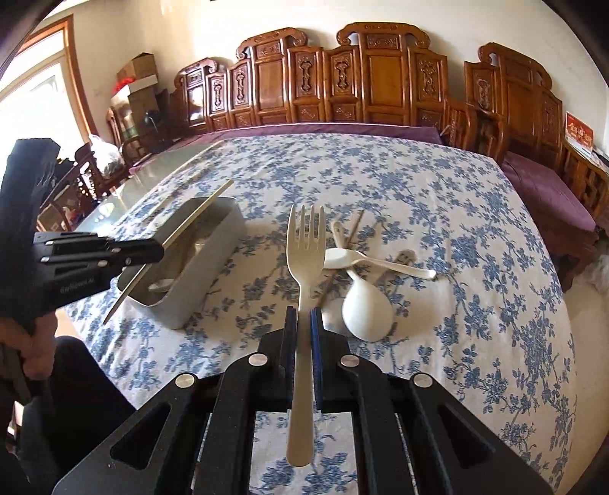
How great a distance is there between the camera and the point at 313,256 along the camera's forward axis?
0.150 meters

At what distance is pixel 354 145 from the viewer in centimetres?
57.8

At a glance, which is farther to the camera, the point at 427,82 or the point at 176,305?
the point at 427,82

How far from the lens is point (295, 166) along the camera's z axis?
0.519m

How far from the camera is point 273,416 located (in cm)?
17.8

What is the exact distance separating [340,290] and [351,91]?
1.265m

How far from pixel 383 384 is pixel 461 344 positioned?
0.195 meters

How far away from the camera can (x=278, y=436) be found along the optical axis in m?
0.163

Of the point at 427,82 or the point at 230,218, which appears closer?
the point at 230,218

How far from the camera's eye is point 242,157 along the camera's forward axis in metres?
0.627

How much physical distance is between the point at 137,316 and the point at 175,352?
0.105m

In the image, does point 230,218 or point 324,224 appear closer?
point 324,224

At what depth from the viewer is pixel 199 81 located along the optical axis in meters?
1.327

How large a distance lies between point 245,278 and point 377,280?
167mm

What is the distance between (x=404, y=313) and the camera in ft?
0.766

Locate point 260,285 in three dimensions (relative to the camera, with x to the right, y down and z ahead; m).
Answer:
(-0.054, 0.036, 0.288)

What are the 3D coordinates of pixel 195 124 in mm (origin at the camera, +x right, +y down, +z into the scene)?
(-883, -1092, 1559)

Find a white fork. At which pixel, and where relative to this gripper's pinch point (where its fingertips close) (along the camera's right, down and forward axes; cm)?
[305, 247], offset (0.0, -4.3, 2.4)
